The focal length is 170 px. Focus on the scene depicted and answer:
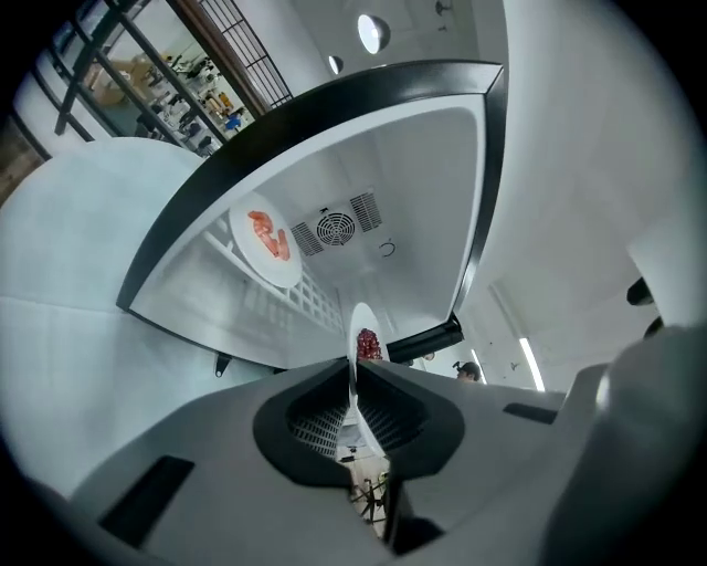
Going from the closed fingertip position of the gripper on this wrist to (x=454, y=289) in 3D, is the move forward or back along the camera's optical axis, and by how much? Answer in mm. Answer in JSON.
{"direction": "forward", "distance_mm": 109}

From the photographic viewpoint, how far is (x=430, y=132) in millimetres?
104

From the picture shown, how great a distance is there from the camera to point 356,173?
26.0cm

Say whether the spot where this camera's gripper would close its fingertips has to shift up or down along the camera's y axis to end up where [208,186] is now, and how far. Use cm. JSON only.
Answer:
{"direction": "up", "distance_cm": 10.5}

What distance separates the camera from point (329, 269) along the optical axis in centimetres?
43.0

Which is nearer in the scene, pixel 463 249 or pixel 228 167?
pixel 228 167

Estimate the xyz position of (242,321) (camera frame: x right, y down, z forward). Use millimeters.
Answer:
(-227, 91, 315)

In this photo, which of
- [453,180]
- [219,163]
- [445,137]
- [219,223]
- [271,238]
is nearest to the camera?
[219,163]

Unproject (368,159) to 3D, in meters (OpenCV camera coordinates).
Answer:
(0.031, -0.197, 0.244)

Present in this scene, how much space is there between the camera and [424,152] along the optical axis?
0.130 meters

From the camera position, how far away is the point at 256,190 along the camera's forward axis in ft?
0.806

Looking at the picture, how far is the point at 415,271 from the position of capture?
391 mm

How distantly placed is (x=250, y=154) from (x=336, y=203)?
0.807 feet

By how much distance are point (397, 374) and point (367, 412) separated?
0.041 m

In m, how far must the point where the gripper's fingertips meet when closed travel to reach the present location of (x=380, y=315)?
0.279

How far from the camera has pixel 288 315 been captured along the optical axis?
0.464 m

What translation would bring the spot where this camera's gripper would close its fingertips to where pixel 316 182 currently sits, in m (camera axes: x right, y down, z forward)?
(-0.065, -0.217, 0.152)

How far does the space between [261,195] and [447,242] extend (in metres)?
0.298

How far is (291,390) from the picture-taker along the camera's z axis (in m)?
0.065

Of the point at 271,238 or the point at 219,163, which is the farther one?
the point at 271,238

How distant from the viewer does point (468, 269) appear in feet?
0.599

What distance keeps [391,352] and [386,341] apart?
0.030 m

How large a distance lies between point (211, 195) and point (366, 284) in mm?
393

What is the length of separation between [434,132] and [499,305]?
421.7 centimetres

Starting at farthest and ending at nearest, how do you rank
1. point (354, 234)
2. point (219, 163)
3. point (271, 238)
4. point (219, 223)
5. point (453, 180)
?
point (354, 234) → point (271, 238) → point (219, 223) → point (453, 180) → point (219, 163)

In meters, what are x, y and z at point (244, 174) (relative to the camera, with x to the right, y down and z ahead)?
(-0.055, -0.055, 0.071)

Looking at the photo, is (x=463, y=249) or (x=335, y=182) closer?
(x=463, y=249)
